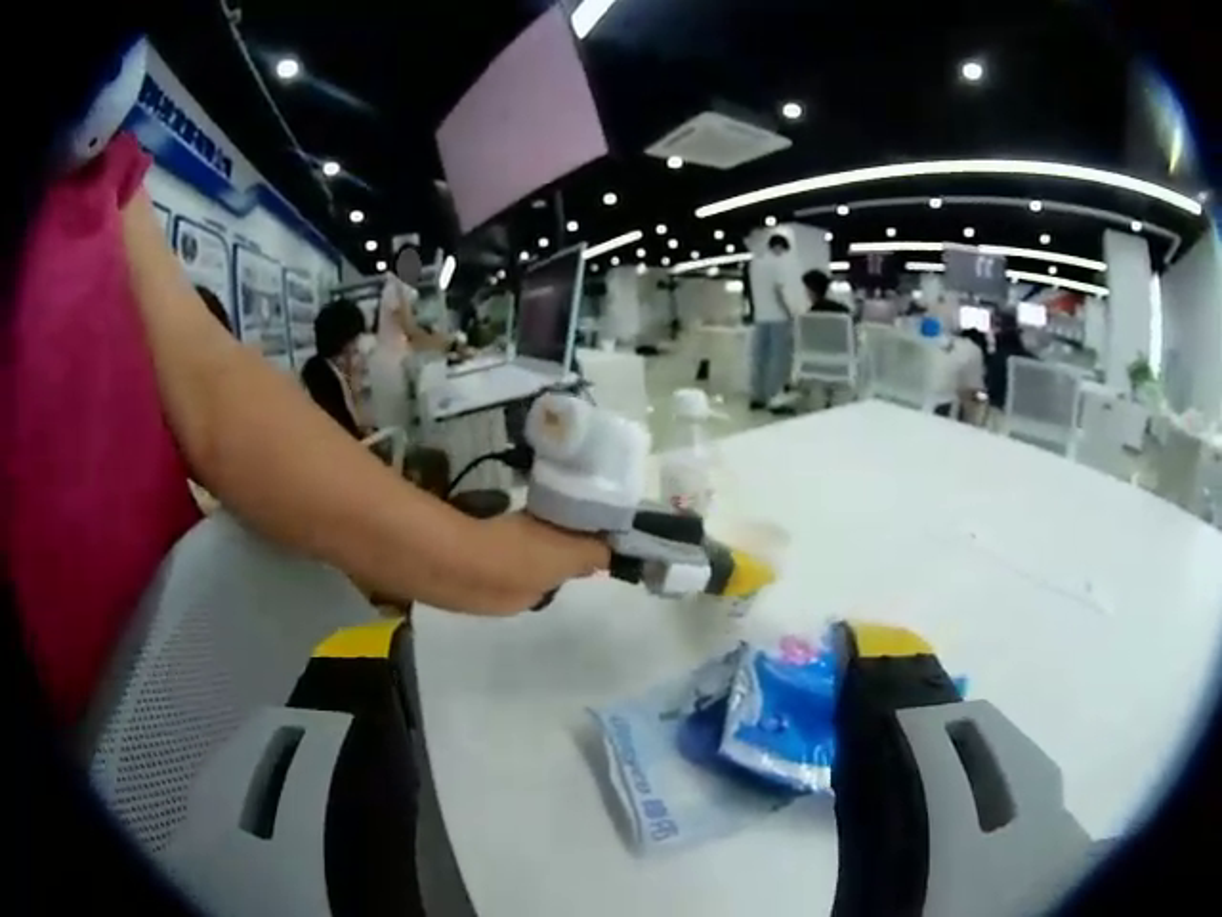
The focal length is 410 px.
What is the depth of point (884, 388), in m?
2.161
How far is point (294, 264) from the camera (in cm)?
249.3
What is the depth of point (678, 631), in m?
0.314
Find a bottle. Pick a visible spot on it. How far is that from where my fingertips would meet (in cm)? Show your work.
Where the fingertips would meet: at (653, 616), depth ≈ 12.8 cm
Bottle: at (690, 457), depth ≈ 36.2 cm
Forward = object depth - fingertip depth = 36.2 - 12.8 = 23.4 cm
Right of the fingertips ≈ 5.3 cm
Down from the fingertips ≈ -5.0 cm
Straight-line distance = √(forward² + right² + down²) = √(23.4² + 5.3² + (-5.0)²) = 24.5 cm
